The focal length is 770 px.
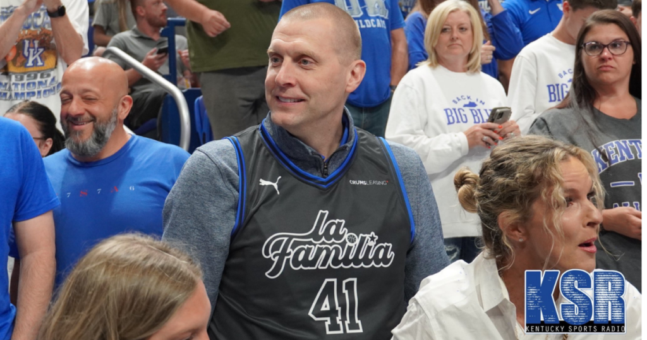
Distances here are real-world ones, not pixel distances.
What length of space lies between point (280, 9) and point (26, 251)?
8.13 feet

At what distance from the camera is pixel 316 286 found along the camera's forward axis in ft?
7.15

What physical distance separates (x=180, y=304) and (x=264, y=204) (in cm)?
74

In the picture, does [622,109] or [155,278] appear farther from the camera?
[622,109]

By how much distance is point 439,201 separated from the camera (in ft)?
12.3

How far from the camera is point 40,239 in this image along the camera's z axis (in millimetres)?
2551

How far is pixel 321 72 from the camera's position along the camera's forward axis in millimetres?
2369

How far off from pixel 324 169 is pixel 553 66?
84.5 inches

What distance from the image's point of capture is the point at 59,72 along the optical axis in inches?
173

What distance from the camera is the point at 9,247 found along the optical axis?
8.68ft

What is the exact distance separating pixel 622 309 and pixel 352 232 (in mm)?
753

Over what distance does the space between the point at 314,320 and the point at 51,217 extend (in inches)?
40.9

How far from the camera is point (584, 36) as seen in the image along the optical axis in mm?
3305

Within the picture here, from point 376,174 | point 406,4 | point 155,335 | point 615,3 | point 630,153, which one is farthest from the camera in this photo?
point 406,4

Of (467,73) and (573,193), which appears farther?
(467,73)

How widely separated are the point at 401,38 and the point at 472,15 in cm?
59

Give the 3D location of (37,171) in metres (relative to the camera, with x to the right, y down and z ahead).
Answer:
(-0.95, 0.01, 2.54)

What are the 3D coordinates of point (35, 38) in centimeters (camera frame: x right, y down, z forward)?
(-163, -74, 432)

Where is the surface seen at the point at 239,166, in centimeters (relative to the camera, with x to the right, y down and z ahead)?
(-24, -1, 220)

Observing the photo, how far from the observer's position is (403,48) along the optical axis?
15.0 ft

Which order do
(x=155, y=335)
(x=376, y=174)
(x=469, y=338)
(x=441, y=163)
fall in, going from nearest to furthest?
(x=155, y=335)
(x=469, y=338)
(x=376, y=174)
(x=441, y=163)

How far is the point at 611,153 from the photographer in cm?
301

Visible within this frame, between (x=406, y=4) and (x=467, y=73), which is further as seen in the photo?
(x=406, y=4)
